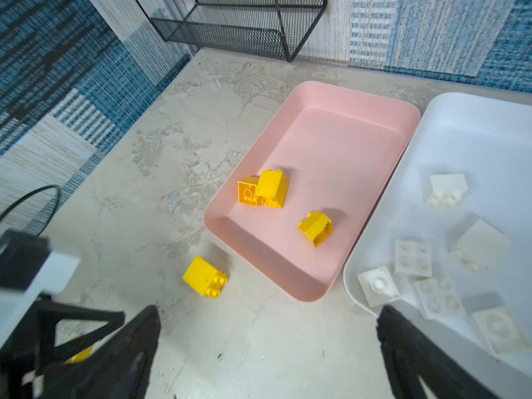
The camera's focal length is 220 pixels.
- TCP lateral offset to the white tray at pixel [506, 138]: Right by 29 cm.
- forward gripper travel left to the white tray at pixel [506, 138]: 21 cm.
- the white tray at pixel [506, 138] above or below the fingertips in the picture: Above.
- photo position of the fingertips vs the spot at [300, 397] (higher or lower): Higher.
